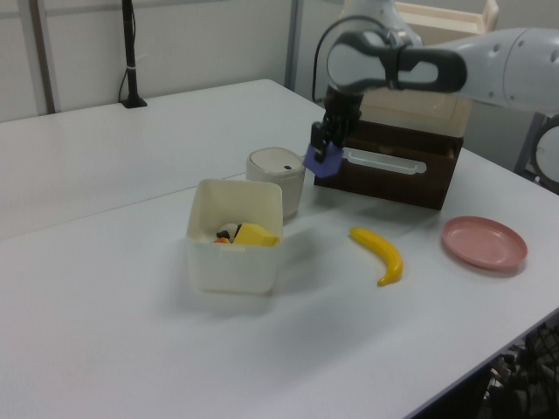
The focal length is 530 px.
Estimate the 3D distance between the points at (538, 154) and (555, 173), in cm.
3.1
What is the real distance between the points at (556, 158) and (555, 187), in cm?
4.1
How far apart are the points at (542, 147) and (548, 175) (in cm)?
3.4
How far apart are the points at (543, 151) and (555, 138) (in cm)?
2.0
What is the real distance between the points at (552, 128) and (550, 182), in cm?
6.4
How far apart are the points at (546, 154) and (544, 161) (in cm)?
0.8
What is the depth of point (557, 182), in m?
0.634
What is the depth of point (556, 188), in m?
0.640
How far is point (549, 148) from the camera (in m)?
0.626
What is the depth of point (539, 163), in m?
0.646
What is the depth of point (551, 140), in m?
0.624
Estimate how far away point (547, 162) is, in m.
0.632
